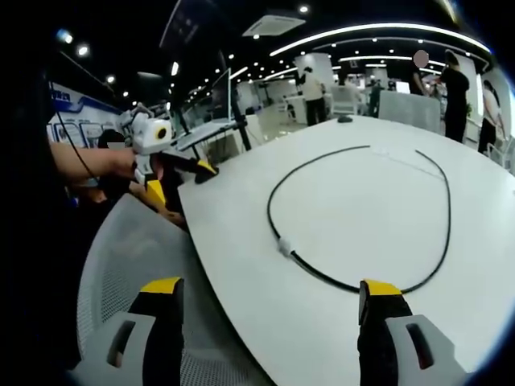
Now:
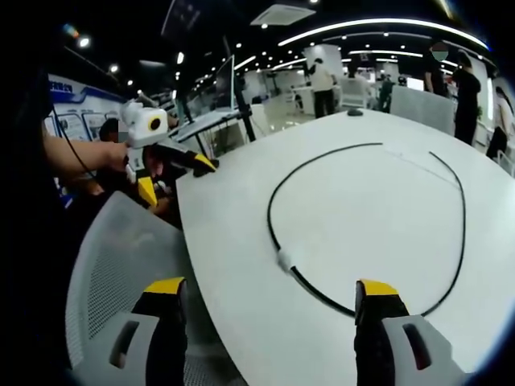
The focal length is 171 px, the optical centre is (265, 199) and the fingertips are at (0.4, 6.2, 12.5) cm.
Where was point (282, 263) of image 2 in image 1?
[283, 249]
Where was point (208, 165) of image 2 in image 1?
[210, 170]
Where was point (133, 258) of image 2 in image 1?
[144, 258]
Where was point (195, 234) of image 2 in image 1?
[202, 236]
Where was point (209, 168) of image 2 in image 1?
[211, 173]
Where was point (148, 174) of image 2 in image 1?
[156, 178]
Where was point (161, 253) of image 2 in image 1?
[171, 253]
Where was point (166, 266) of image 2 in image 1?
[176, 265]
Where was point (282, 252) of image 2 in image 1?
[283, 240]
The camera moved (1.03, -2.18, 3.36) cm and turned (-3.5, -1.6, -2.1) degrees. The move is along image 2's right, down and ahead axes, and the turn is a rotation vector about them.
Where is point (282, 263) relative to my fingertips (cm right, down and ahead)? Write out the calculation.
Same point in image 1: (283, 249)
Lens distortion: too large to triangulate
Estimated depth ≈ 22.6 cm
Right of the camera ≈ 2.5 cm
Down from the camera ≈ 8.8 cm
From the fingertips = (right, down, depth) − fingertips = (2.5, 8.8, 22.6) − (0.4, 6.2, 12.5) = (2.1, 2.6, 10.1) cm
Would the fingertips close on that exact spot? no
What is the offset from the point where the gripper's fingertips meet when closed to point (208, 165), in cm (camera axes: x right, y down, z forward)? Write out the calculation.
Same point in image 1: (210, 170)
Lens distortion: small
Corrected for the turn = (210, 170) rotated by (3.5, 1.6, 2.1) degrees = (216, 157)
Shift in x = 216 − 208 = 8 px, too small to triangulate
Estimated depth ≈ 30.1 cm
Right of the camera ≈ -10.5 cm
Down from the camera ≈ -6.5 cm
From the fingertips = (right, down, depth) − fingertips = (-10.5, -6.5, 30.1) − (0.4, 6.2, 12.5) = (-10.9, -12.7, 17.6) cm
Would the fingertips close on that exact spot? no
